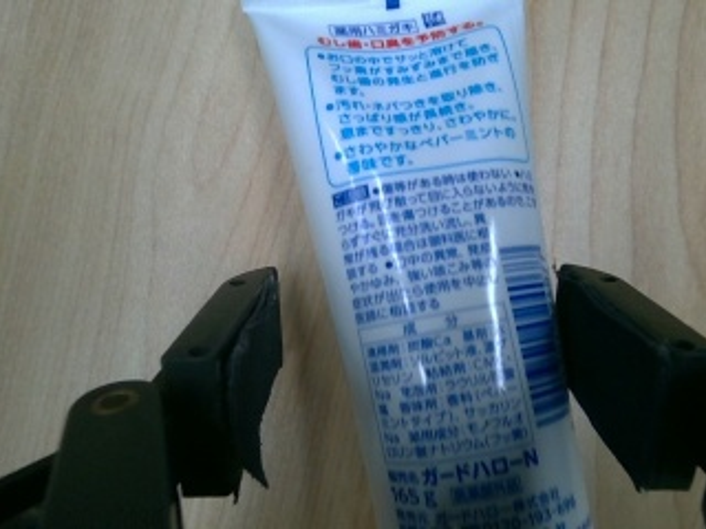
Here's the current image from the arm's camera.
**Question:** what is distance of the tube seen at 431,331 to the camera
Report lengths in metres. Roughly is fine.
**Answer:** Approximately 0.08 m

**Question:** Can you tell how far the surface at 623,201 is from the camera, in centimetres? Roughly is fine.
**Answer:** Approximately 11 cm

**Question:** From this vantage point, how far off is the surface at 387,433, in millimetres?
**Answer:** Approximately 87 mm

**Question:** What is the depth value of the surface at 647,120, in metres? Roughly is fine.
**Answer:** Approximately 0.11 m

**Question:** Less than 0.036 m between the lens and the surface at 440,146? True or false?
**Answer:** False

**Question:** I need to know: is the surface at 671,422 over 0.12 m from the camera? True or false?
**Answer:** False

